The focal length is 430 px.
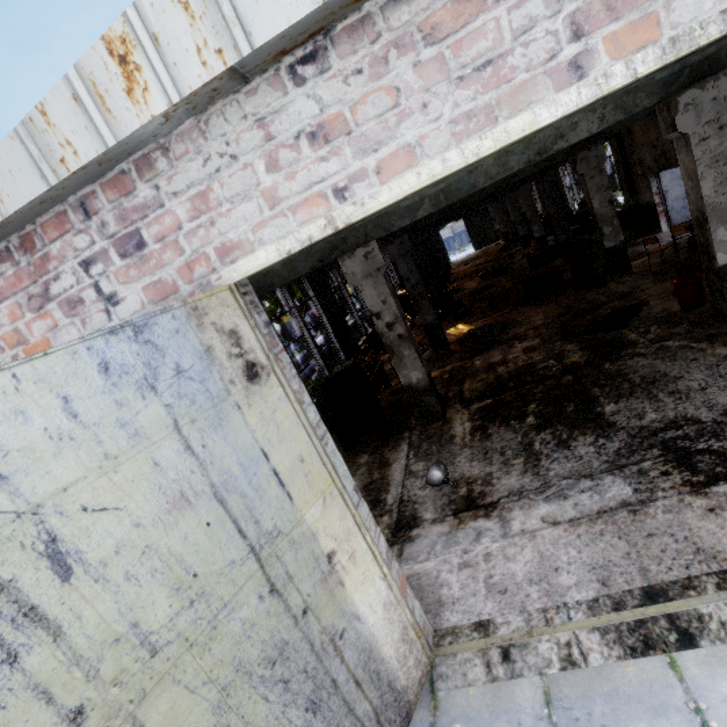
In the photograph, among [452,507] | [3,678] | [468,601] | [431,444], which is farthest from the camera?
[431,444]

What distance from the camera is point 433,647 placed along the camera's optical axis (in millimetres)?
4122

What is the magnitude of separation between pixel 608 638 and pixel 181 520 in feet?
11.7

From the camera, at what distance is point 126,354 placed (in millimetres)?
2541

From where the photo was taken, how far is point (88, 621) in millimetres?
2072

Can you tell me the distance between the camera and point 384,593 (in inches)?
145

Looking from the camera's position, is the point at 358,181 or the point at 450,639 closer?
the point at 358,181

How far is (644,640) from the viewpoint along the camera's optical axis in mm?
3334

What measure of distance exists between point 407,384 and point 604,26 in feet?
23.1

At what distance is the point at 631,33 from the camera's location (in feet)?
7.92

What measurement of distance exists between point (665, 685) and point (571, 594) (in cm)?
100

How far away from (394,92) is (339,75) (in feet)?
1.15

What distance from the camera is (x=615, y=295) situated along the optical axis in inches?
469

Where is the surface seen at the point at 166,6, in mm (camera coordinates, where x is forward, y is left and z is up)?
(2619, 1099, 1998)

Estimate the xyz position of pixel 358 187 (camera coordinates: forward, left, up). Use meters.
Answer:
(2.93, 0.02, 1.14)

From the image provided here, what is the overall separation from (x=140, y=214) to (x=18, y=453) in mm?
1921

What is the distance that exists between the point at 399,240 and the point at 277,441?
1188cm

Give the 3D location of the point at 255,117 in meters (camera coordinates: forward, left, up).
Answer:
(2.93, 0.68, 1.57)

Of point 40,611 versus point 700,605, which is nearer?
point 40,611

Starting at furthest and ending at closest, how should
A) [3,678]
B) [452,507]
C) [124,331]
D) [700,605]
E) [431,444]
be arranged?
[431,444] → [452,507] → [700,605] → [124,331] → [3,678]

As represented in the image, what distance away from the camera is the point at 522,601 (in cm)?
414

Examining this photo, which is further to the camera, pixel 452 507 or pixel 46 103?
pixel 452 507

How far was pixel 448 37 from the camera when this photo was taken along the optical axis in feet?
8.50
